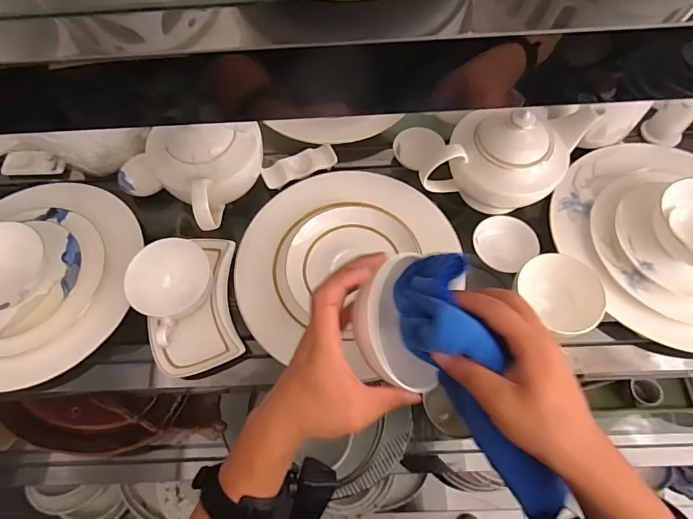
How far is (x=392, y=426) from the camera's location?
0.753 metres

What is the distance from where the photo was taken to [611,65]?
167.4 centimetres

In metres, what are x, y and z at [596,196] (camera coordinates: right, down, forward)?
(0.306, -0.079, 0.543)

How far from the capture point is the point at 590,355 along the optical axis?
49.0cm

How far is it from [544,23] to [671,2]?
0.059 meters

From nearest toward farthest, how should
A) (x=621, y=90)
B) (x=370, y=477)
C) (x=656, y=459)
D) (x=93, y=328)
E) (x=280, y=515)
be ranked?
(x=280, y=515), (x=93, y=328), (x=370, y=477), (x=656, y=459), (x=621, y=90)

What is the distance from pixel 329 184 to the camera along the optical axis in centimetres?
56.6

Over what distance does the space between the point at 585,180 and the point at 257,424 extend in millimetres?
493

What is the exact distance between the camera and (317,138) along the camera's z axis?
0.595 m

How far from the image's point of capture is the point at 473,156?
0.495m

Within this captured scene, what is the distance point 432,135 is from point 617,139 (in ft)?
0.784

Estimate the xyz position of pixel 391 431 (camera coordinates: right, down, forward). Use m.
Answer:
(0.074, 0.290, 0.751)

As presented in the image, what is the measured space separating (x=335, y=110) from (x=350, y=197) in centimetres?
12.8

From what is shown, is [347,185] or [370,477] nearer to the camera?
[347,185]

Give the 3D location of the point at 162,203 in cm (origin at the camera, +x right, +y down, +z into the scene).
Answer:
(-27.3, -8.4, 63.0)

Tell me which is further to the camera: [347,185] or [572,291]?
[347,185]

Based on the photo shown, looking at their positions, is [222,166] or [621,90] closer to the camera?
[222,166]

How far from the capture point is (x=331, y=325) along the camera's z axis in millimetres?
319

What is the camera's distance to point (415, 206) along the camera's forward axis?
0.545 meters

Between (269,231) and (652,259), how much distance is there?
0.444 metres

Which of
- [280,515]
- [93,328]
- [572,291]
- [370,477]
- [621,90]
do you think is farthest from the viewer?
[621,90]

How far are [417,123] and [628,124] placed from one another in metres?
0.271

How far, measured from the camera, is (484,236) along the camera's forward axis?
53.2 centimetres
